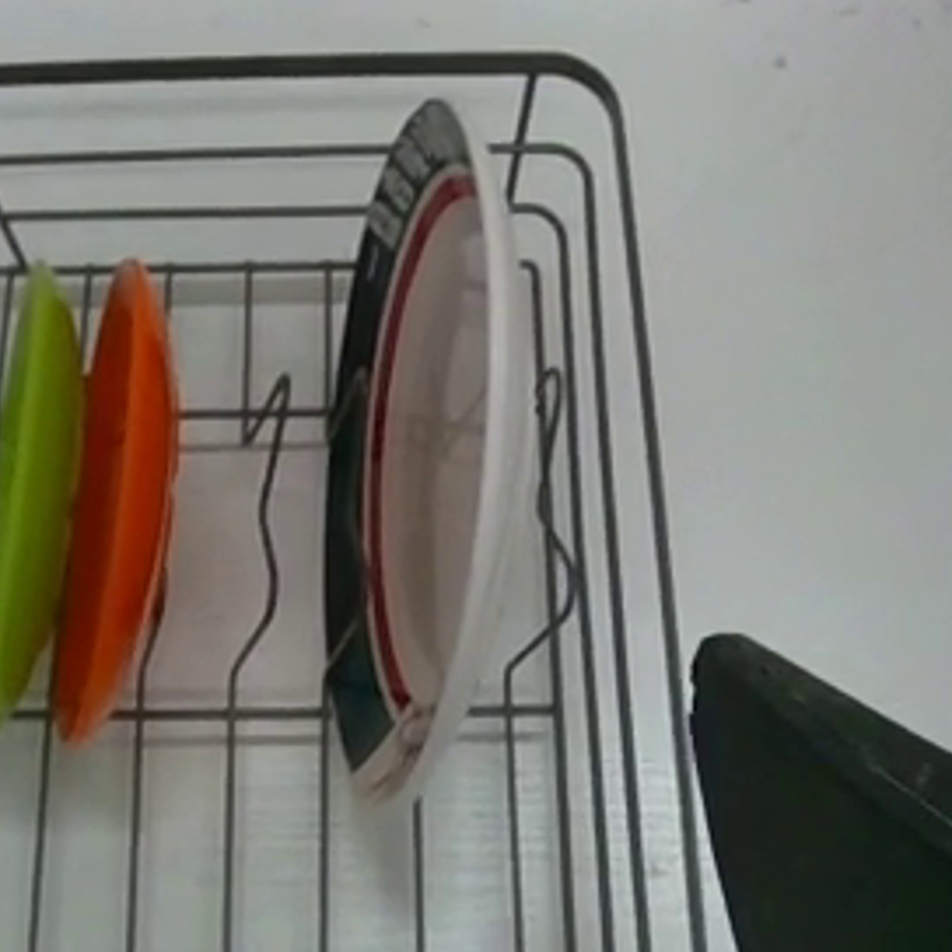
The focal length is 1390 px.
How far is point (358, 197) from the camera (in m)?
0.555
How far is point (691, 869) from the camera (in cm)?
45.1
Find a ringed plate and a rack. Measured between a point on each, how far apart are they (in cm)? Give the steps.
Ringed plate: at (425, 484), depth: about 44.0 cm
Rack: at (229, 71), depth: about 44.4 cm
Difference across the image: about 14.7 cm
Depth difference = 44.4 - 44.0 = 0.4 cm
Straight-line distance = sqrt(difference across the image^2 + depth difference^2) = sqrt(14.7^2 + 0.4^2) = 14.7 cm
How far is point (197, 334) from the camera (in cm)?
53.4
